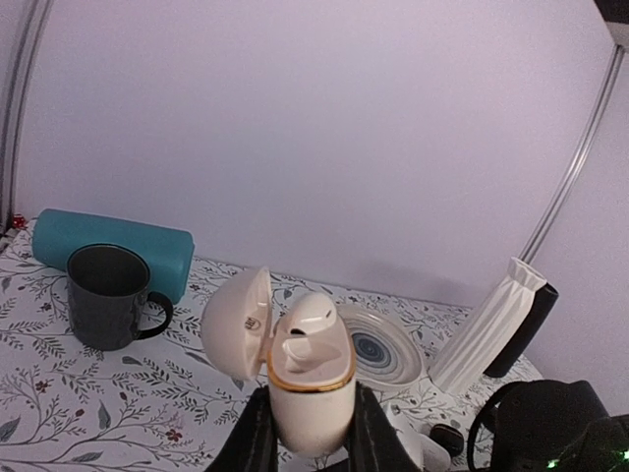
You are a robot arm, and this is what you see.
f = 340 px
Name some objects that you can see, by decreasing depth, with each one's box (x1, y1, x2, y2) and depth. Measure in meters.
black cylinder: [485, 283, 558, 378], 0.514 m
white cylindrical object: [429, 258, 546, 394], 0.440 m
teal cylinder: [32, 208, 195, 303], 0.376 m
dark gray mug: [67, 244, 174, 351], 0.331 m

